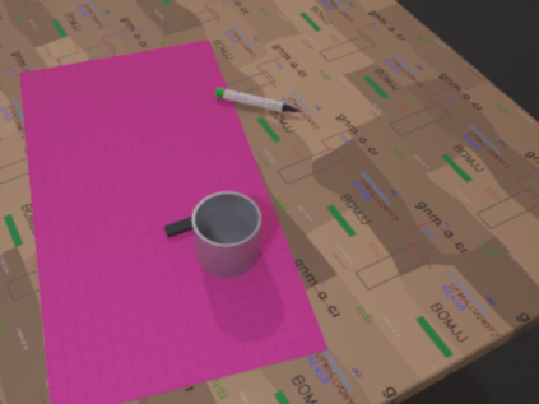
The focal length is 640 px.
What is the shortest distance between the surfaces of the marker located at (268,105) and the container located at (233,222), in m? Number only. 0.184
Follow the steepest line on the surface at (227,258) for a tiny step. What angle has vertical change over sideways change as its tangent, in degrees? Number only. 89
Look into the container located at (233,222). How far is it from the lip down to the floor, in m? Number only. 0.048
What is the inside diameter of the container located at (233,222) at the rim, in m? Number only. 0.063
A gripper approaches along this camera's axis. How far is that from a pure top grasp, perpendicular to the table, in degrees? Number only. 39
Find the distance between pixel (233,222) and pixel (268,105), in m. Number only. 0.189
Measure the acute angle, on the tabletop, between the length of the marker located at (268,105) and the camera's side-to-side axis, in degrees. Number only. 18
